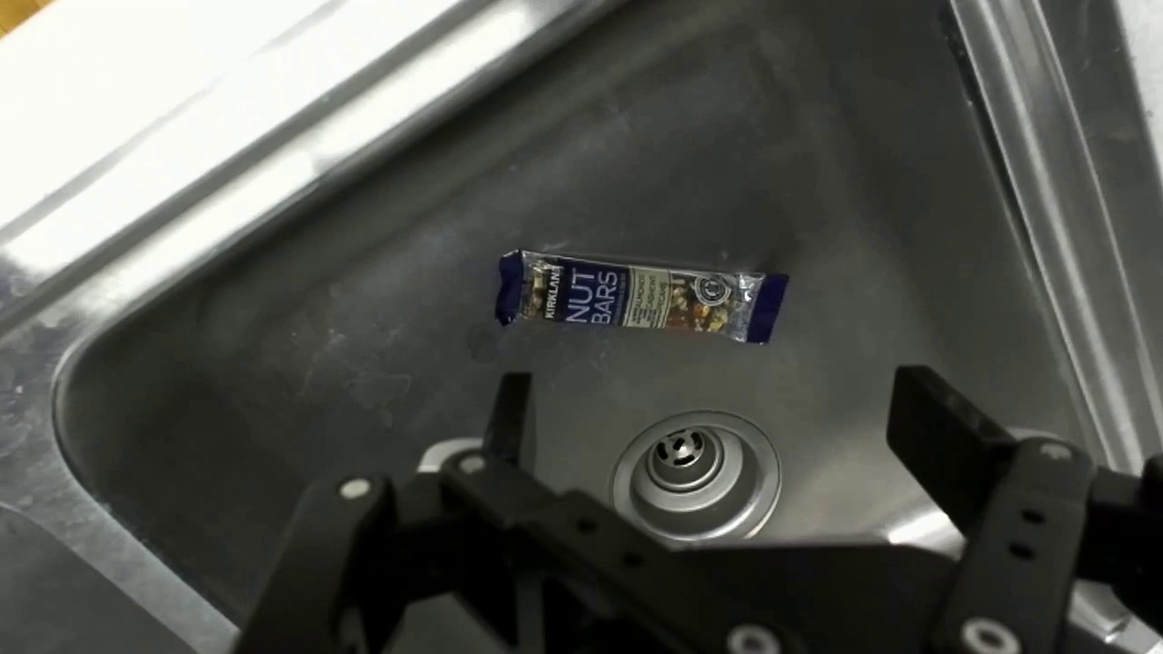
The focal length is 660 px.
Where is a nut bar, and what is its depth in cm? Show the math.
Pixel: (563, 289)
Edges: (502, 286), (779, 307)
Apparent span = √((779 − 502)² + (307 − 286)²) = 278 px
Real span ≈ 16.0 cm
Depth = focal length × real span / apparent span = 660 × 16.0 / 278 = 38.0 cm
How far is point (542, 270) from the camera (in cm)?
35.4
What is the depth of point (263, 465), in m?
0.360
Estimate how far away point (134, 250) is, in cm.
22.3
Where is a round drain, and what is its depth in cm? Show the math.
Pixel: (696, 473)
Edges: (613, 476), (780, 476)
Apparent span = 780 − 613 = 167 px
Real span ≈ 11.3 cm
Depth = focal length × real span / apparent span = 660 × 11.3 / 167 = 44.7 cm
